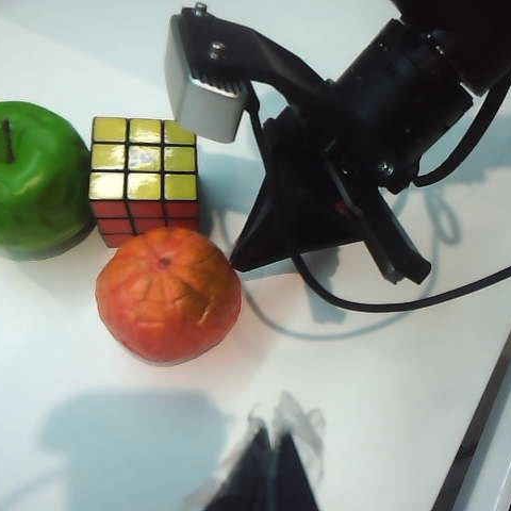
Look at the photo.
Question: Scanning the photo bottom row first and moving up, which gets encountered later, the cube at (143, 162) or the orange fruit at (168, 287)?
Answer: The cube

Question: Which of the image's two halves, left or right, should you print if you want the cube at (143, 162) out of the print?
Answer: Right

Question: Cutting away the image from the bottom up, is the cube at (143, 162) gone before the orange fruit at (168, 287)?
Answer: No

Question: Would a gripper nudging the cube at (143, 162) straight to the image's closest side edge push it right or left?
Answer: Left

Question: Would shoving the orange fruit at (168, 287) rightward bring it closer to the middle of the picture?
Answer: Yes

